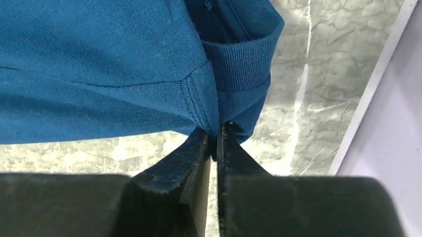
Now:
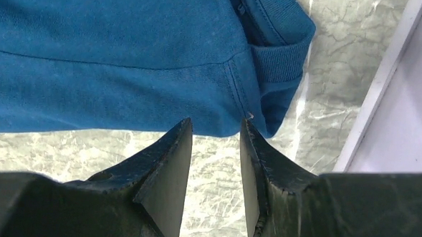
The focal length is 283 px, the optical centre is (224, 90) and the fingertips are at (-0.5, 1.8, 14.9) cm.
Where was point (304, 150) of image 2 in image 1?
[303, 144]
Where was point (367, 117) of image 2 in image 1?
[366, 107]
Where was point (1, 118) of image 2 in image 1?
out of view
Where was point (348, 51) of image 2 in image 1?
[349, 40]
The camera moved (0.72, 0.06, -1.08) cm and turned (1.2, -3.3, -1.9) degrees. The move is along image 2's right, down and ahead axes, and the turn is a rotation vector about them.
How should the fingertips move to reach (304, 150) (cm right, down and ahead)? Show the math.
Match in image 1: (303, 144)
Lens distortion: small
Without the rotation = (303, 144) rotated by (-1.2, 3.3, 1.9) degrees = (319, 154)
Disparity in x = 319 - 304 = 15 px
Pixels from centre = 319 - 224 = 95 px
Depth = (focal length × move right - pixels from centre × move ahead) / disparity = (283 × 0.72 - 95 × (-1.08)) / 15 = (203.76 - (-102.6)) / 15 = 306.36 / 15 = 20.4 cm
Right of the camera = (x - centre x) × depth / focal length = (304 - 224) × 20.4 / 283 = 5.8 cm
Down from the camera = (y - centre y) × depth / focal length = (150 - 90) × 20.4 / 283 = 4.3 cm
Offset = (right, down, depth) - fingertips = (5.8, 4.3, 20.4) - (-0.5, 1.8, 14.9) = (6.3, 2.5, 5.5) cm
Would closing now pinch that exact spot? no
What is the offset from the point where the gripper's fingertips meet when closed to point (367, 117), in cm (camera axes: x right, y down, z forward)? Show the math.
Match in image 1: (366, 107)
Lens distortion: small
Without the rotation = (366, 107) rotated by (-1.2, 3.3, 1.9) degrees = (387, 119)
Disparity in x = 387 - 367 = 20 px
Pixels from centre = 387 - 224 = 163 px
Depth = (focal length × move right - pixels from centre × move ahead) / disparity = (283 × 0.72 - 163 × (-1.08)) / 20 = (203.76 - (-176.04)) / 20 = 379.8 / 20 = 19.0 cm
Right of the camera = (x - centre x) × depth / focal length = (367 - 224) × 19.0 / 283 = 9.6 cm
Down from the camera = (y - centre y) × depth / focal length = (117 - 90) × 19.0 / 283 = 1.8 cm
Offset = (right, down, depth) - fingertips = (9.6, 1.8, 19.0) - (-0.5, 1.8, 14.9) = (10.1, 0.0, 4.1) cm
Would closing now pinch that exact spot? no
